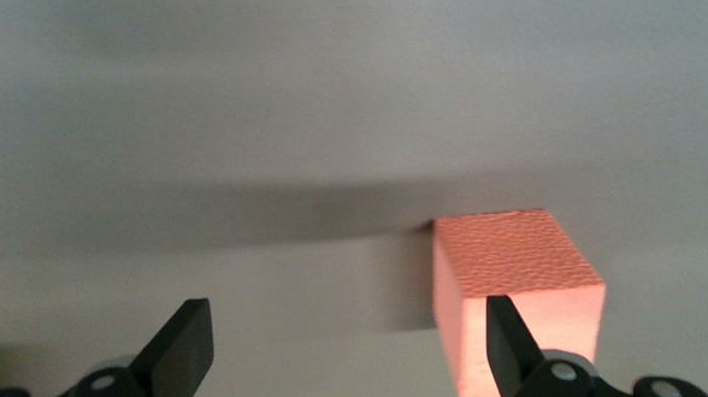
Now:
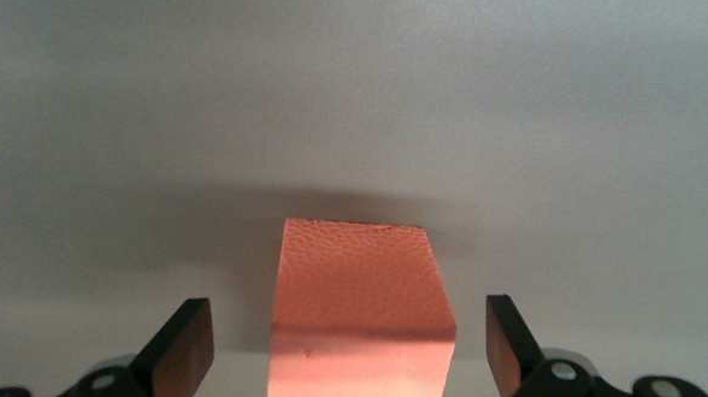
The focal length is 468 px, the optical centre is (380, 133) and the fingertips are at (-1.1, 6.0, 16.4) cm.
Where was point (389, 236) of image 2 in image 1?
[521, 220]
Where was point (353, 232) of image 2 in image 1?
[491, 221]
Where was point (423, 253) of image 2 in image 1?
[554, 230]
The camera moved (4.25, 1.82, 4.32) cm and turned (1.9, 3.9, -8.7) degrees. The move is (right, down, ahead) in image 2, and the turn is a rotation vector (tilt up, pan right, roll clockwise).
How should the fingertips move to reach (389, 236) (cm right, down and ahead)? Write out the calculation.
Same point in image 1: (521, 220)
Lens distortion: small
Without the rotation = (521, 220) rotated by (-1.9, -3.9, 8.7) degrees = (472, 252)
Parallax in x = 472 − 389 = 83 px
Pixels from centre = 472 − 380 = 92 px
Depth = (focal length × move right − pixels from centre × move ahead) / parallax = (468 × 4.25 − 92 × 4.32) / 83 = (1989 − 397.44) / 83 = 1591.56 / 83 = 19.2 cm
Right of the camera = (x − centre x) × depth / focal length = (389 − 380) × 19.2 / 468 = 0.4 cm
Down from the camera = (y − centre y) × depth / focal length = (236 − 133) × 19.2 / 468 = 4.2 cm
From the fingertips = (right, down, depth) − fingertips = (0.4, 4.2, 19.2) − (-1.1, 6.0, 16.4) = (1.5, -1.8, 2.8) cm
Is that point where the fingertips would close? no
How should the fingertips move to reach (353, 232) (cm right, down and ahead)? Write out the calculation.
Same point in image 1: (491, 221)
Lens distortion: small
Without the rotation = (491, 221) rotated by (-1.9, -3.9, 8.7) degrees = (443, 249)
Parallax in x = 443 − 353 = 90 px
Pixels from centre = 443 − 380 = 63 px
Depth = (focal length × move right − pixels from centre × move ahead) / parallax = (468 × 4.25 − 63 × 4.32) / 90 = (1989 − 272.16) / 90 = 1716.84 / 90 = 19.1 cm
Right of the camera = (x − centre x) × depth / focal length = (353 − 380) × 19.1 / 468 = -1.1 cm
Down from the camera = (y − centre y) × depth / focal length = (232 − 133) × 19.1 / 468 = 4.0 cm
From the fingertips = (right, down, depth) − fingertips = (-1.1, 4.0, 19.1) − (-1.1, 6.0, 16.4) = (0.0, -2.0, 2.7) cm
Is that point where the fingertips would close? no
